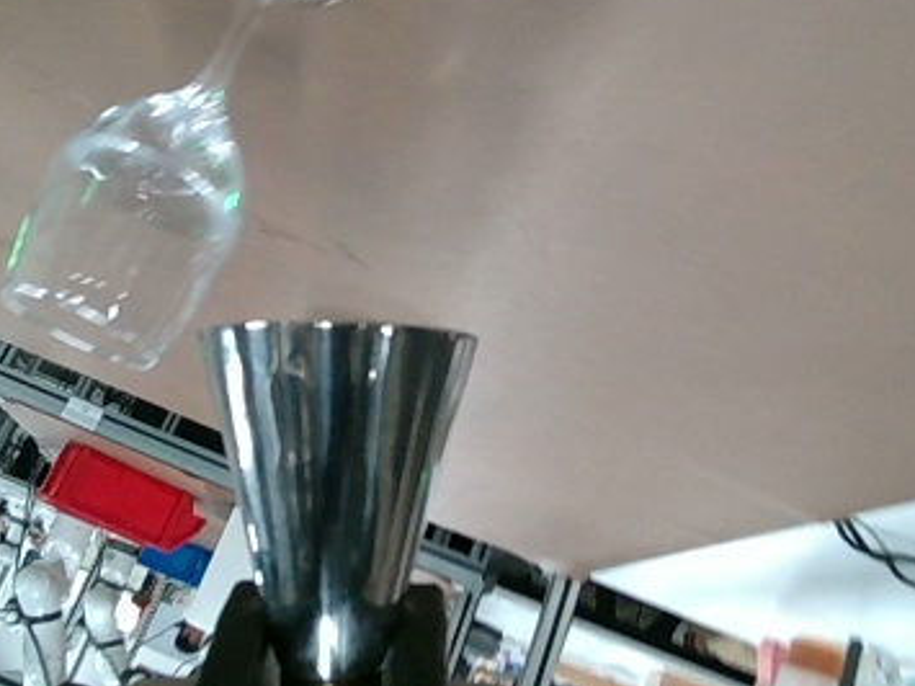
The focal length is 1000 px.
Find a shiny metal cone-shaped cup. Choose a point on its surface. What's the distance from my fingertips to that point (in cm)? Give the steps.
Where the fingertips would meet: at (334, 680), depth ≈ 16.4 cm
Shiny metal cone-shaped cup: at (333, 408), depth ≈ 14.1 cm
Ahead = object depth − fingertip depth = 14.1 − 16.4 = -2.3 cm
Right of the fingertips ≈ 0.1 cm
Down from the fingertips ≈ -4.7 cm
Straight-line distance = √(ahead² + right² + down²) = √((-2.3)² + 0.1² + (-4.7)²) = 5.2 cm
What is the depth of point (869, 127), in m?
0.412
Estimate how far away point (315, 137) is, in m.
0.599
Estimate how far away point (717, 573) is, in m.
1.243
